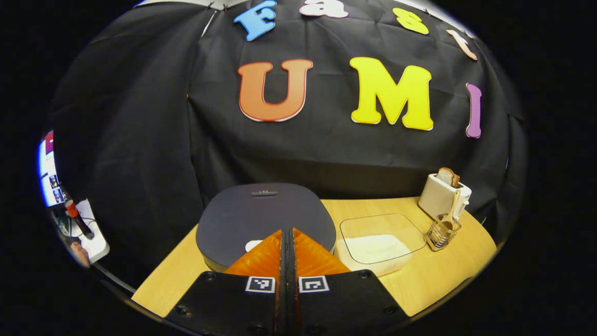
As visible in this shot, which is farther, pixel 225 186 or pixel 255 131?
pixel 225 186

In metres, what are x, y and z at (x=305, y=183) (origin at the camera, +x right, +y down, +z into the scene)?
(0.027, 0.071, 0.651)

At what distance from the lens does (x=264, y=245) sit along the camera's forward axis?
0.373 feet

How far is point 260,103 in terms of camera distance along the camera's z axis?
0.567 metres

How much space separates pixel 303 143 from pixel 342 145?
0.144 m

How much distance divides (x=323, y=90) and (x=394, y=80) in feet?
0.903

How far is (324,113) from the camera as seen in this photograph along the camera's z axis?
54.3cm

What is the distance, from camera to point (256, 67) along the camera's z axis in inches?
20.85

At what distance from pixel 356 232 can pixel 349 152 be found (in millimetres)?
312

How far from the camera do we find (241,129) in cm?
60.7

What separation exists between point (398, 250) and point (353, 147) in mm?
414

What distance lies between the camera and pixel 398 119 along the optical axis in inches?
18.94

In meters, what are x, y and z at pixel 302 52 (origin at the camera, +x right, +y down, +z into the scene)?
(0.021, -0.511, 0.483)

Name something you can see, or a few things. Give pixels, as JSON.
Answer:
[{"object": "wooden table", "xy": [428, 284]}, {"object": "rice cooker", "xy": [266, 212]}, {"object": "white toaster", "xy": [443, 194]}, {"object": "wooden spoon", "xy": [451, 213]}, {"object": "white button", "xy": [252, 245]}, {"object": "wire chopstick holder", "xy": [439, 234]}]

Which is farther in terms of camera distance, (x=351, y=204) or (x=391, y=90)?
(x=351, y=204)

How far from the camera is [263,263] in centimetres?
8.9

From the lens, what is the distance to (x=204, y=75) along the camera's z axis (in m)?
0.551

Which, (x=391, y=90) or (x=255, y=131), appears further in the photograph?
(x=255, y=131)
